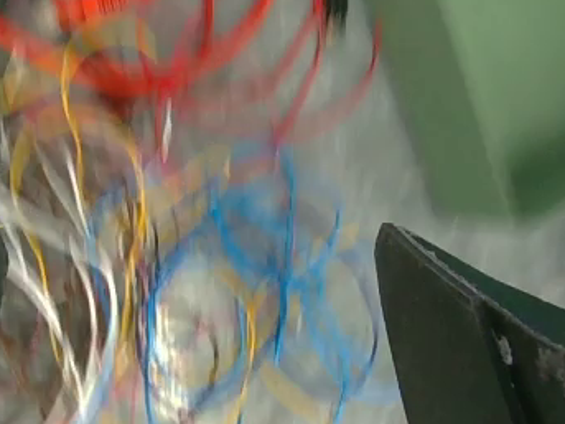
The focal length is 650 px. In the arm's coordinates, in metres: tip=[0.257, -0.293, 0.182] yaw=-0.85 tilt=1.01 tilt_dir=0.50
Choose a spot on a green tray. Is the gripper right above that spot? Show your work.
Green tray: at (544, 51)
Where the gripper would land: (77, 237)
Error right in the picture ≈ 0.295 m
Error up in the picture ≈ 0.115 m
Picture right, in the arm's axes = (cos(yaw), sin(yaw)) = (cos(-0.85), sin(-0.85)) = (0.660, -0.751)
Picture up, in the arm's axes = (-sin(yaw), cos(yaw)) = (0.751, 0.660)
Move = error right * picture right + error up * picture up = 0.295 * (0.660, -0.751) + 0.115 * (0.751, 0.660) = (0.281, -0.146) m
Target = tip + move = (0.257, -0.293) + (0.281, -0.146) = (0.538, -0.439) m
Distance to move = sqrt(0.281^2 + (-0.146)^2) = 0.317 m
Lined up (within 0.02 m)? 0.317 >= 0.02, so no
